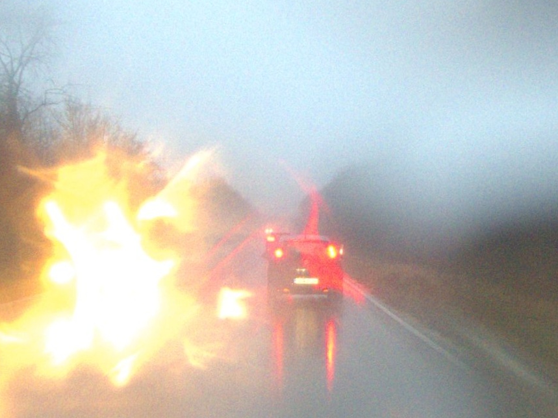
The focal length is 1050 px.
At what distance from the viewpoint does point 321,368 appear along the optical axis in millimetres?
21883

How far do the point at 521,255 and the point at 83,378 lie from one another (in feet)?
70.8

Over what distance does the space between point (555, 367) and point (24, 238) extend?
32565mm

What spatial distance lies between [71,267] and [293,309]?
15.8 feet

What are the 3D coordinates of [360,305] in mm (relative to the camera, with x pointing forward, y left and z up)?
(21848, -1704, -1923)

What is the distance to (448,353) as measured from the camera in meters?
13.7

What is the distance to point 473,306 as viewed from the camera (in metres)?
20.7

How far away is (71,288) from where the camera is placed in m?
22.4

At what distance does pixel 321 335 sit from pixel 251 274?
1.91 metres

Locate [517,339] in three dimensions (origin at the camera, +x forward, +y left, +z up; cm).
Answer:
(1476, -338, -177)

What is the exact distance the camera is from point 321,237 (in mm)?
22222

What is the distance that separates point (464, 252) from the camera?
40012 millimetres

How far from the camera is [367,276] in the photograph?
2211cm

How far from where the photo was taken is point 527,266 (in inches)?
1198

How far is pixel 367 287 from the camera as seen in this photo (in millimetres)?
22011

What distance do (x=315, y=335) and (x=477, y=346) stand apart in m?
8.14

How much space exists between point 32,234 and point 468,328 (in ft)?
91.7

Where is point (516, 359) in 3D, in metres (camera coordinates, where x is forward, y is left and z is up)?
(12.71, -2.90, -1.75)
